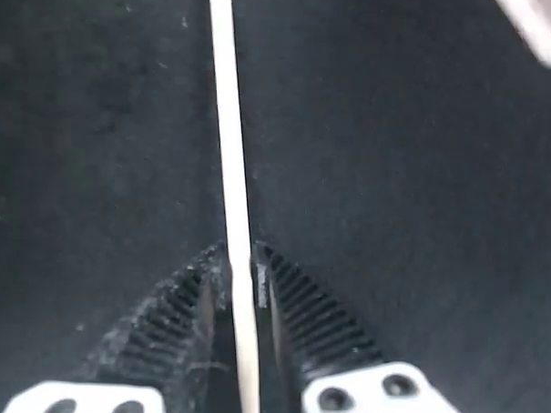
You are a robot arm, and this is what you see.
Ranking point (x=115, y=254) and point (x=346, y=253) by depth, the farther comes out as point (x=346, y=253).
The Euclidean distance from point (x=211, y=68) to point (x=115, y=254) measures 64 mm.
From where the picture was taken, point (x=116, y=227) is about 123 mm away.
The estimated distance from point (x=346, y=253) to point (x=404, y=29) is 86 mm.
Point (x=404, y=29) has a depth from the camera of 153 mm.
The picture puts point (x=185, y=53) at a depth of 127 mm.
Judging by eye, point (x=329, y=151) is 146 mm from the camera.
